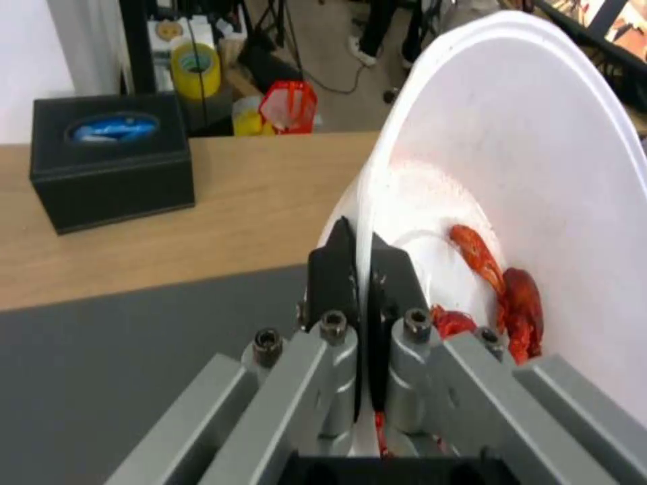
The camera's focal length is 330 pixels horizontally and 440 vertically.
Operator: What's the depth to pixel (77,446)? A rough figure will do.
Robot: about 382 mm
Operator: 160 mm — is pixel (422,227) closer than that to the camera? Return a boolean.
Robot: false
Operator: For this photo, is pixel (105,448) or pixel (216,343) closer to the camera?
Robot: pixel (105,448)
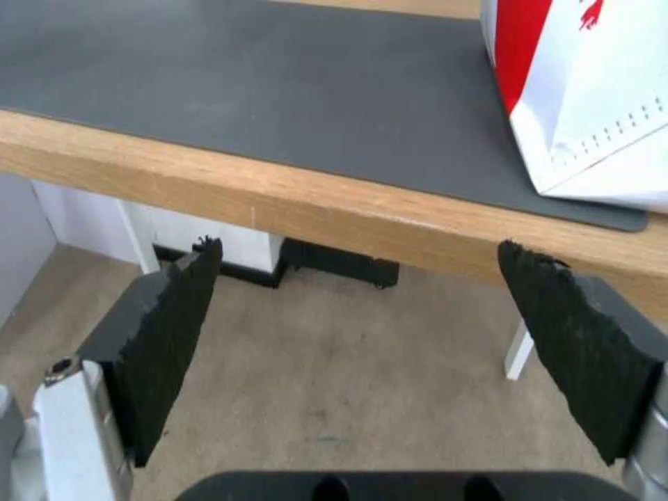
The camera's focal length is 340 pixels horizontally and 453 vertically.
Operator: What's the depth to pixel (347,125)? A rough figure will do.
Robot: about 260 mm
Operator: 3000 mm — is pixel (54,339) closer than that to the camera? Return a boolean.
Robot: true
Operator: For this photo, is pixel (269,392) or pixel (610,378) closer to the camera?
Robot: pixel (610,378)
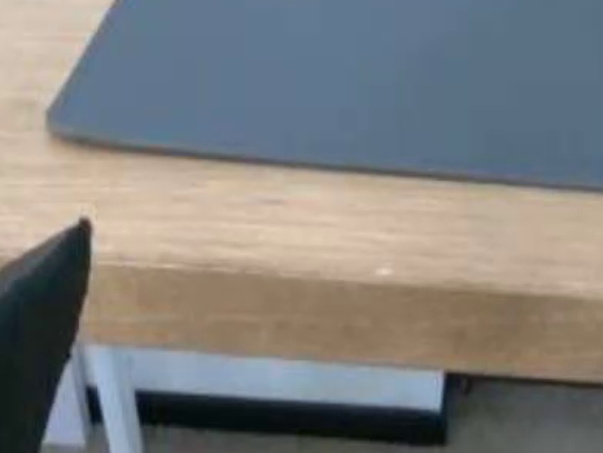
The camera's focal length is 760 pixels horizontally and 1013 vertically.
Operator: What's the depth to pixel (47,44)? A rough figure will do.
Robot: about 266 mm
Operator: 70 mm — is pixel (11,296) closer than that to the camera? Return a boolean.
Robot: false
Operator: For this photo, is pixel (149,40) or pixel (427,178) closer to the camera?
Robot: pixel (427,178)
